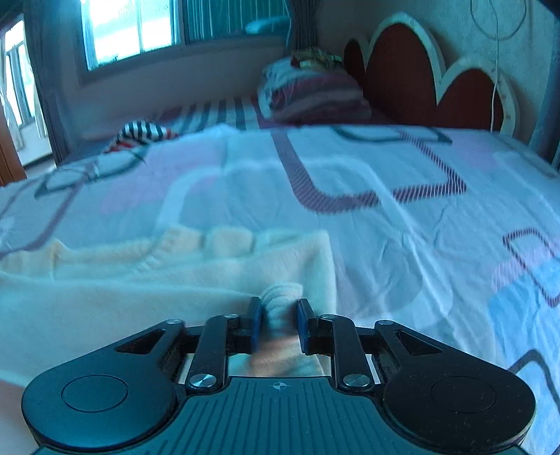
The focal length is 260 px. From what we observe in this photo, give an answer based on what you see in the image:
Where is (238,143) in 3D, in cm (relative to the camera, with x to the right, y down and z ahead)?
(-6.3, -14.9, 37.4)

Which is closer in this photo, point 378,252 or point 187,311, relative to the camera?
point 187,311

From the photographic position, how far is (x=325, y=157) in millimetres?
338

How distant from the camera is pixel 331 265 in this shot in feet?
0.62

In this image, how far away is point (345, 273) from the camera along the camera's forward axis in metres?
0.20

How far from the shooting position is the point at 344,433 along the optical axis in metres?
0.04

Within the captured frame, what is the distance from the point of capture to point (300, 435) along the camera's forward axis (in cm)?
4.0

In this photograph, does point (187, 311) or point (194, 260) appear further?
point (194, 260)

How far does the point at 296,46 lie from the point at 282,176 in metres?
1.70

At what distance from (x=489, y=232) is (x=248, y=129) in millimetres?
1119

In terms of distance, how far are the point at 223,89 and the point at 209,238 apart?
1791 millimetres

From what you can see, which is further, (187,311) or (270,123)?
(270,123)

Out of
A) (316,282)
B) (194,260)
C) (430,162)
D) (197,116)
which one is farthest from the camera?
(197,116)

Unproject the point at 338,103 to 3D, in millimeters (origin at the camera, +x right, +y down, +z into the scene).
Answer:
(282, -664, 1109)

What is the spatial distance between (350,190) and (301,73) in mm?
1142

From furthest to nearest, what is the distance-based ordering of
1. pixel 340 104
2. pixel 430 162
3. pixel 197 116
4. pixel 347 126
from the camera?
pixel 197 116, pixel 340 104, pixel 347 126, pixel 430 162

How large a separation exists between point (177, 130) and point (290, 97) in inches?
24.08

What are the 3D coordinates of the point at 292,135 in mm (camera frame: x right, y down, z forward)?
(19, -172, 397)

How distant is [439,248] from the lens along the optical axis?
0.697 feet

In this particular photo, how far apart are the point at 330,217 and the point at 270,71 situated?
149.2 cm

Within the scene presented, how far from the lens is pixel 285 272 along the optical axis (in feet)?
0.62

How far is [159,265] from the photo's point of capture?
0.639 feet

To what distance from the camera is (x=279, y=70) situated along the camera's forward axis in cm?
124.1
